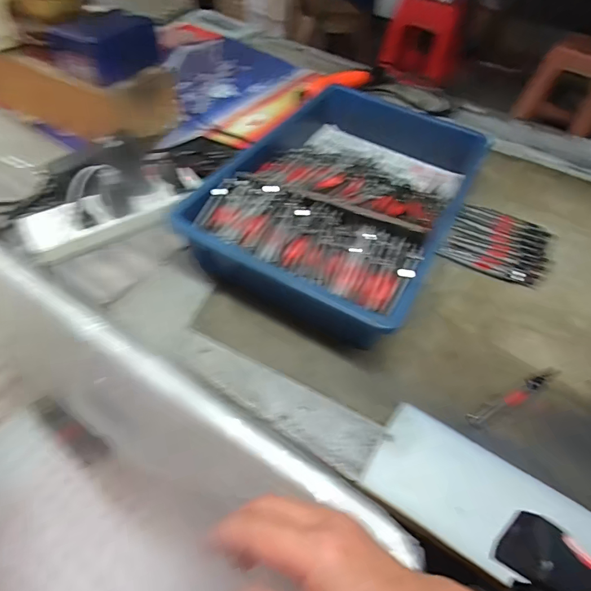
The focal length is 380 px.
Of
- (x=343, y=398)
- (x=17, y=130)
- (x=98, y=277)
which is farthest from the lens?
(x=17, y=130)

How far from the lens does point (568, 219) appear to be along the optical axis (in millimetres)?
605

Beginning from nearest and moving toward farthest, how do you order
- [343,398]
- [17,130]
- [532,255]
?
[343,398] → [532,255] → [17,130]

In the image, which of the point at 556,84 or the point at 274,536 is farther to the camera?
the point at 556,84

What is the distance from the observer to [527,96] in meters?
1.850

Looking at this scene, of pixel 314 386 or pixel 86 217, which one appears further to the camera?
pixel 86 217

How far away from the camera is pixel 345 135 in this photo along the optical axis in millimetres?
698

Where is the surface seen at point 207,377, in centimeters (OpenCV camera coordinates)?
(-9.1, 8.5, 39.8)

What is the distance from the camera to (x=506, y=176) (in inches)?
27.63

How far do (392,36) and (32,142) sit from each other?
6.441ft

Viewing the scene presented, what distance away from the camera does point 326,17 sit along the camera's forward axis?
79.29 inches

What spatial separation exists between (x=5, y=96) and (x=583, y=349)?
98.8 cm

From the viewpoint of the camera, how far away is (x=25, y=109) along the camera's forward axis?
698 millimetres

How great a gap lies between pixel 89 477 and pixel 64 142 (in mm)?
536

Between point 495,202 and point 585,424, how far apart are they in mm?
396

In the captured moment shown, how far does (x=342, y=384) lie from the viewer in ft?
1.337

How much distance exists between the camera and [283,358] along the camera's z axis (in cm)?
42.3

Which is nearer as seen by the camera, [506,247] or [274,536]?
[274,536]

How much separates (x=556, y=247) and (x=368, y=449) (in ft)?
1.371

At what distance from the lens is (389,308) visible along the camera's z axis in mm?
400

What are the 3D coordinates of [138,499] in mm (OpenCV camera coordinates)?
(-186, 242, 455)

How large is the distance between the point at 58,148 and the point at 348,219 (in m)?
0.515

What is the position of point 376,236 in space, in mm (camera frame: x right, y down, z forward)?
(92, -67, 434)
